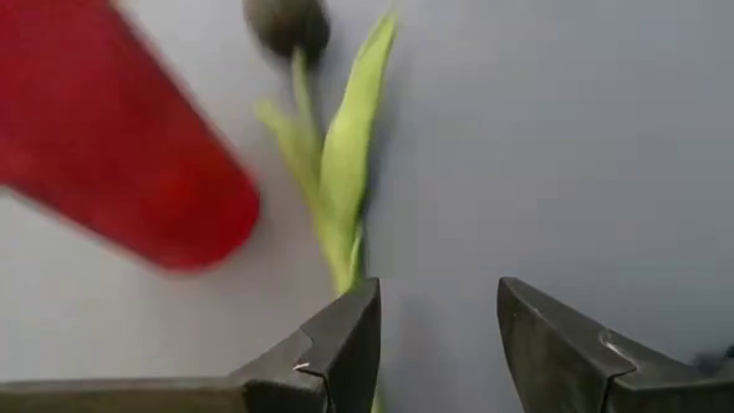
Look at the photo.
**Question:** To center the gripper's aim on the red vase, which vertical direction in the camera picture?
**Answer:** Up.

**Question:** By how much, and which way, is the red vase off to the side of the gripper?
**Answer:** Left by 76 mm.

